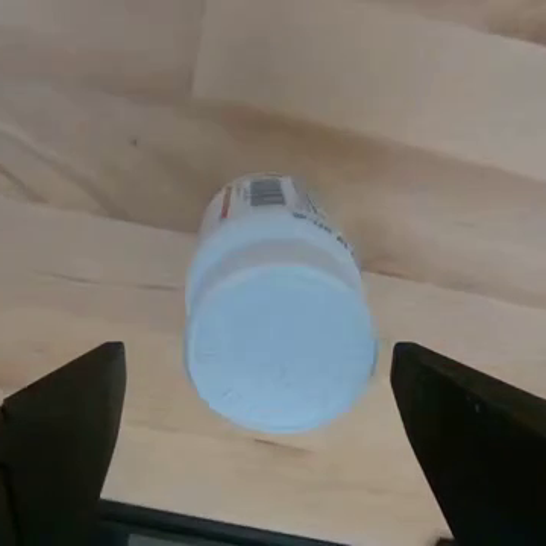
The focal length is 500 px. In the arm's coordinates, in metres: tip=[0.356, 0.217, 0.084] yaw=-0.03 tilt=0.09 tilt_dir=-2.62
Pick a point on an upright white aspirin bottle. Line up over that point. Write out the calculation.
Upright white aspirin bottle: pixel (279, 317)
Where the gripper would land: (263, 357)
Gap right in the image ≈ 0.004 m
Gap up in the image ≈ 0.010 m
Image right, in the arm's axes = (cos(yaw), sin(yaw)) = (cos(-0.03), sin(-0.03)) = (1.000, -0.030)
Image up, in the arm's axes = (-sin(yaw), cos(yaw)) = (0.030, 1.000)
Move = gap right * image right + gap up * image up = 0.004 * (1.000, -0.030) + 0.010 * (0.030, 1.000) = (0.004, 0.010) m
Target = tip + move = (0.356, 0.217) + (0.004, 0.010) = (0.360, 0.227) m
Length of the move = sqrt(0.004^2 + 0.010^2) = 0.011 m
Lined up before the move (within 0.02 m)? 0.011 < 0.02, so yes
